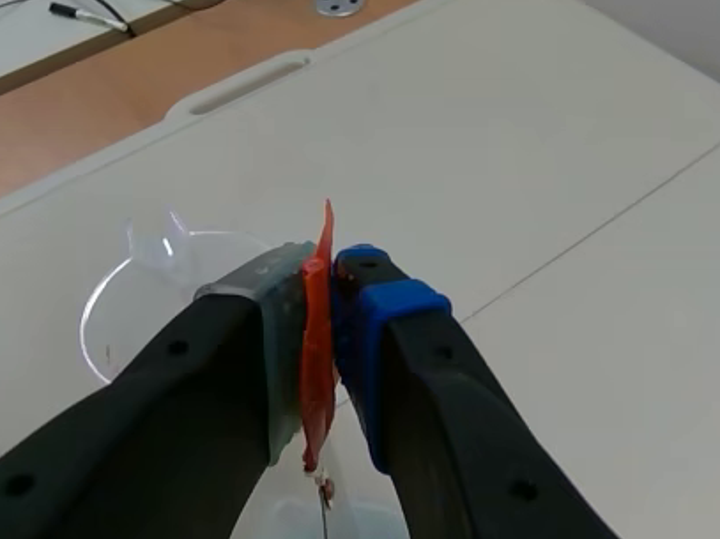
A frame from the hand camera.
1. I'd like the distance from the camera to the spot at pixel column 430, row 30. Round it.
22 in.
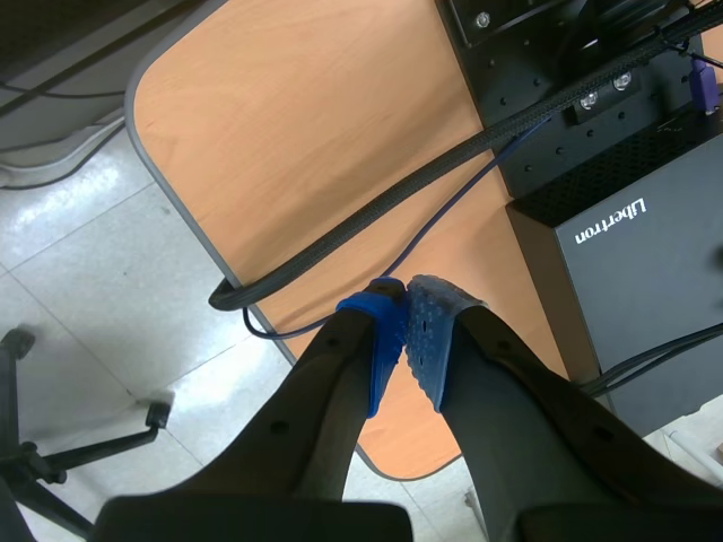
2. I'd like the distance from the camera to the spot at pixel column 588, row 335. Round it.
14 in.
